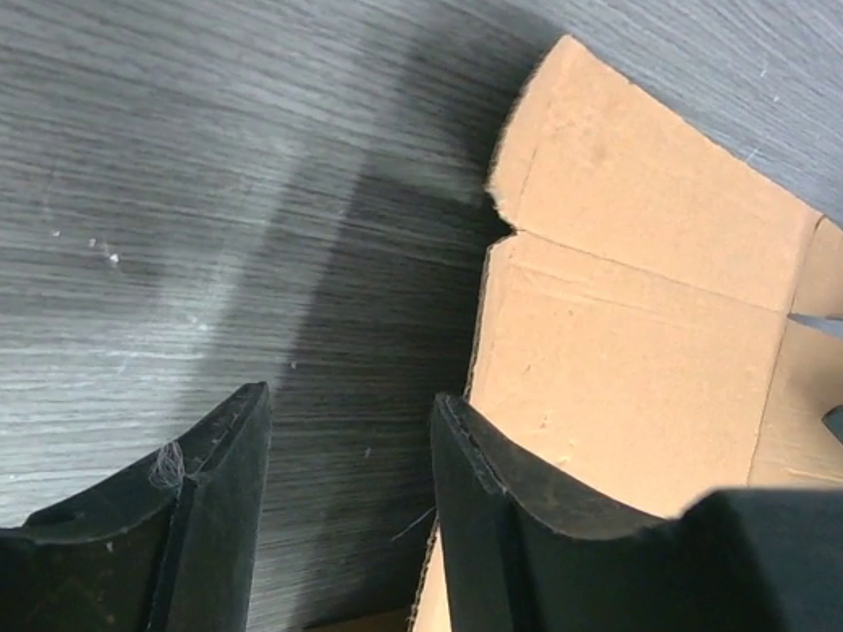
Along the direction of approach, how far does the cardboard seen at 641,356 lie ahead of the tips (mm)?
about 71 millimeters
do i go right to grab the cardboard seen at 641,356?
yes
